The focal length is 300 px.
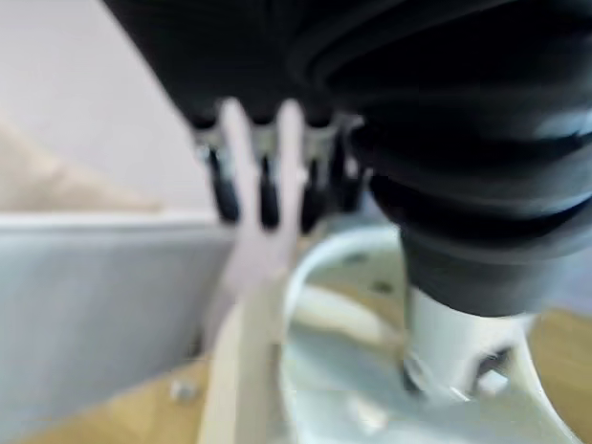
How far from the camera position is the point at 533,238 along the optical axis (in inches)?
2.46

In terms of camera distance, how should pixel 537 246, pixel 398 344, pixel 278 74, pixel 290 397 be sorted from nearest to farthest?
pixel 537 246 → pixel 278 74 → pixel 290 397 → pixel 398 344

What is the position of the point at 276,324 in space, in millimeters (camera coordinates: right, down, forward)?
(-8, 41, 118)

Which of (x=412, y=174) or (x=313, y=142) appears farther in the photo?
(x=313, y=142)

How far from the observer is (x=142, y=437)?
20.7cm

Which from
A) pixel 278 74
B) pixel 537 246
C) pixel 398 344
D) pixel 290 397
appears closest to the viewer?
pixel 537 246

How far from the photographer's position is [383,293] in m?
0.164

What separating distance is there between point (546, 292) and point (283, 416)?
3.70 inches

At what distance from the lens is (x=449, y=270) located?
8.3 centimetres

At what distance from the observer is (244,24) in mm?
72

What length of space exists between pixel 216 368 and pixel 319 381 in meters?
0.059

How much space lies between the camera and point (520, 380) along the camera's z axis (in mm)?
147

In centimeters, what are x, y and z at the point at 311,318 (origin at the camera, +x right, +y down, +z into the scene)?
(0.9, 5.6, 17.2)

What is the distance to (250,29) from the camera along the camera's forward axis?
0.073 m

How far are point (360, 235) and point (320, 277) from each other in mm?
32

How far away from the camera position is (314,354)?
0.160 metres

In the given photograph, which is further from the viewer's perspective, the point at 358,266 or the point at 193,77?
the point at 358,266

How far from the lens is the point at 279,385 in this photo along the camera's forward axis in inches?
4.39

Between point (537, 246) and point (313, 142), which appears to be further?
point (313, 142)

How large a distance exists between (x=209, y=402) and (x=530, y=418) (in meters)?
0.152

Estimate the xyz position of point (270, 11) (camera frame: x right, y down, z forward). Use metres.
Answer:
(-0.005, -0.043, 0.064)

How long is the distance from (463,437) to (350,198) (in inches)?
5.05
